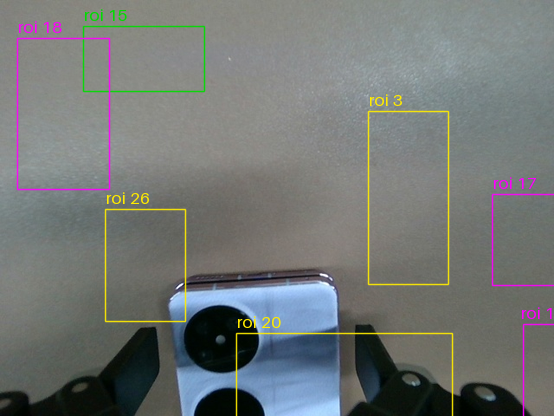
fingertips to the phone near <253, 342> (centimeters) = 2.3
